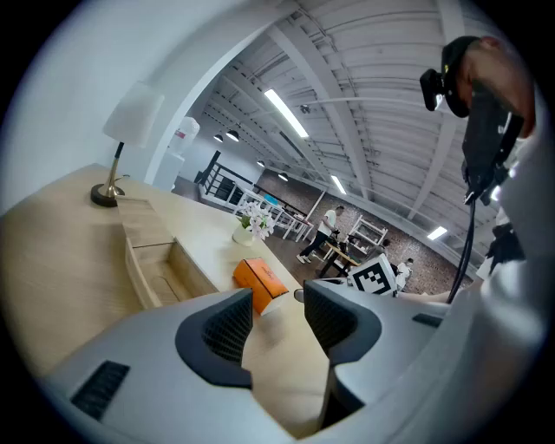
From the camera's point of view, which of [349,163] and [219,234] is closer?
[219,234]

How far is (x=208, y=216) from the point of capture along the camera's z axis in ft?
2.135

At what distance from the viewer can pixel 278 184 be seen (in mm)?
4923

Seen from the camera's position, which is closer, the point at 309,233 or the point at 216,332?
the point at 216,332

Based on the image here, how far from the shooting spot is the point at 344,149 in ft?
9.351

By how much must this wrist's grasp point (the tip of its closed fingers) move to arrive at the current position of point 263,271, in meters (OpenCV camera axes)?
(-0.053, 0.095, 0.251)

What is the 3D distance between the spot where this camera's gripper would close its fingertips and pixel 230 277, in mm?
326

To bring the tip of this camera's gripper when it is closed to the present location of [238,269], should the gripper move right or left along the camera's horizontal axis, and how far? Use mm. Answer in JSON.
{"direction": "left", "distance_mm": 131}

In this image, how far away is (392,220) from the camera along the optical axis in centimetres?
362.1

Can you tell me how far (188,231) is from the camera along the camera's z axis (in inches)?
17.18

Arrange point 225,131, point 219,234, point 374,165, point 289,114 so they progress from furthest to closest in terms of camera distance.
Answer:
point 225,131 > point 374,165 > point 289,114 > point 219,234

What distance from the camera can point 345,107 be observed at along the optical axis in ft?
5.221

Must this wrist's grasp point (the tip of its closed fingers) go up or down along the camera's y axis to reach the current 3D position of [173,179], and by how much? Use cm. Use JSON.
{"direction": "up", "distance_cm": 55.2}

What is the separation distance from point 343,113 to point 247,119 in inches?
137.65

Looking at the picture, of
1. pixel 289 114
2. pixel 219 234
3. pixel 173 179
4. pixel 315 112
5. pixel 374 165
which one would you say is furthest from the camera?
pixel 374 165

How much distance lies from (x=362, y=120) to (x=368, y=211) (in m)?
3.164

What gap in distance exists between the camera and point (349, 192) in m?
4.327

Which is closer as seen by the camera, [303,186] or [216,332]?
[216,332]

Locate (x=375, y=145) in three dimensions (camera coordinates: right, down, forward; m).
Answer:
(1.977, -1.548, 2.096)

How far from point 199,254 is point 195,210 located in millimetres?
342

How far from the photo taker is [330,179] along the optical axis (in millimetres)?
4490

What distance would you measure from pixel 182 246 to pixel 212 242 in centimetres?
23.1

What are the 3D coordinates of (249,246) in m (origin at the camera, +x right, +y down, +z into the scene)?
(-0.144, 0.129, 0.624)

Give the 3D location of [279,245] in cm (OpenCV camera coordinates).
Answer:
(2.6, 63.2, 320.2)

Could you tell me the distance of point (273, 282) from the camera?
342 mm

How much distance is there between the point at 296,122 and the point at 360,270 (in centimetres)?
257.3

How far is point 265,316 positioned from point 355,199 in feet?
16.210
